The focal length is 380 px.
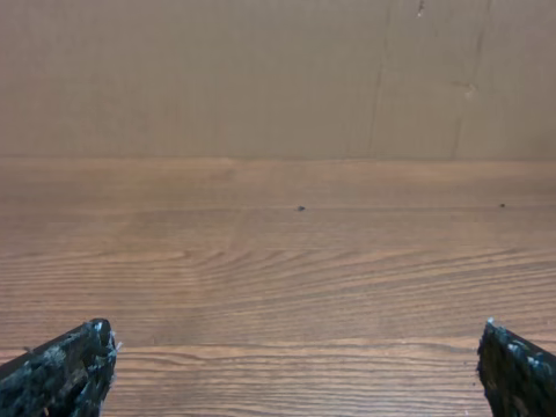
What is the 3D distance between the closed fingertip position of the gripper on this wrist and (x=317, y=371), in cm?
19.6

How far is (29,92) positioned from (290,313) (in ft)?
1.74

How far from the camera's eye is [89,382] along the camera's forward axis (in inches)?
3.43

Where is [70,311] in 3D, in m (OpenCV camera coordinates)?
(-0.175, 0.087, 0.329)

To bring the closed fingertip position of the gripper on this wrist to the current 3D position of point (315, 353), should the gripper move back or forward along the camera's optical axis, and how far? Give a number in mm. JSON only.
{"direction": "forward", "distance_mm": 188}

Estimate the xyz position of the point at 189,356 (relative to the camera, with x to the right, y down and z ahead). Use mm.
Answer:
(-66, 110, 285)

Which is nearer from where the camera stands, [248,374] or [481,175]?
[248,374]

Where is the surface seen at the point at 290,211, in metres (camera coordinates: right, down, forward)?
(0.016, 0.003, 0.464)

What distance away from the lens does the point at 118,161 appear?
0.60 metres

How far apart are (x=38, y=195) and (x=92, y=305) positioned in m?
0.25

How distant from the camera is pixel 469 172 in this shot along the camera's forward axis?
21.84 inches

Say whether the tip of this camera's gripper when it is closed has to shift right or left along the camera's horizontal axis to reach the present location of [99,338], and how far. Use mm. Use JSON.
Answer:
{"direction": "left", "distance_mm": 47}

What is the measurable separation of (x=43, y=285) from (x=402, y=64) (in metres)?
0.53

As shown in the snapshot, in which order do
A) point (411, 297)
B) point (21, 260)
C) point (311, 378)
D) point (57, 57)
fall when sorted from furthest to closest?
1. point (57, 57)
2. point (21, 260)
3. point (411, 297)
4. point (311, 378)

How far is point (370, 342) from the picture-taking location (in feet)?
0.95

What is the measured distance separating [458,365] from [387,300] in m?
0.08

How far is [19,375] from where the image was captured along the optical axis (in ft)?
0.22

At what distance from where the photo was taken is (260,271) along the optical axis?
36.7cm

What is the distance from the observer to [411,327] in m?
0.30

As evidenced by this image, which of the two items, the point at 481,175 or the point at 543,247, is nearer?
the point at 543,247

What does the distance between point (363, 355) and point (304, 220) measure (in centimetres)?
19.3

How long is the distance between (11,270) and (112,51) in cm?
33.5

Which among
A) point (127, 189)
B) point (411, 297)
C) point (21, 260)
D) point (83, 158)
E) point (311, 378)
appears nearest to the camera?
point (311, 378)

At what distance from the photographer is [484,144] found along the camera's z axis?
61.1 cm

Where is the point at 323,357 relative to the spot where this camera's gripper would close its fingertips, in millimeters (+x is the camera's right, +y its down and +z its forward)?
(29, 78, 186)

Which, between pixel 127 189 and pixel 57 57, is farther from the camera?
pixel 57 57

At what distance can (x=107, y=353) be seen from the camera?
94 mm
